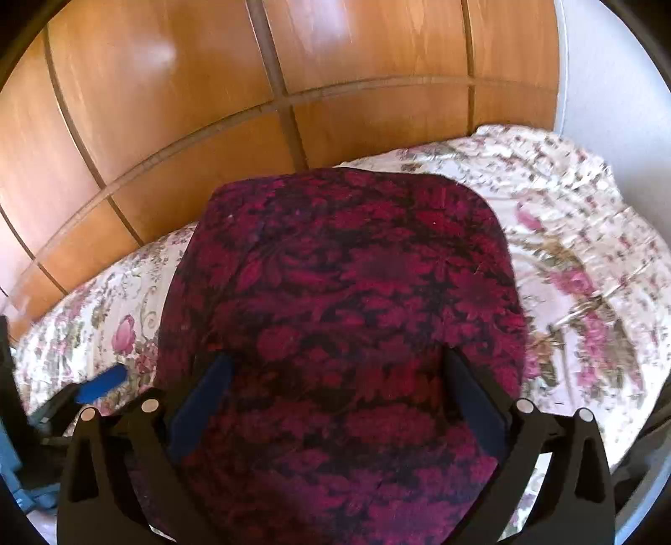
How far into the scene is point (x=490, y=424), counting from the camera? I need it in millimeters. No need to be exact. -> 64mm
How far is it from point (x=150, y=110) over to point (x=379, y=134)? I need it in millimeters. No need to be exact. -> 480mm
What depth would a depth sensor at the camera report for point (x=379, y=134)? I need it in millimeters. No need to be exact. -> 492mm
I'd like to know which is nearer the camera: point (x=545, y=366) or point (x=136, y=148). -> Point (x=545, y=366)
Of point (x=150, y=110) and point (x=424, y=120), which has the smaller depth? -> Point (x=150, y=110)
Distance of point (x=225, y=144) from camera < 800mm? (yes/no) -> Yes
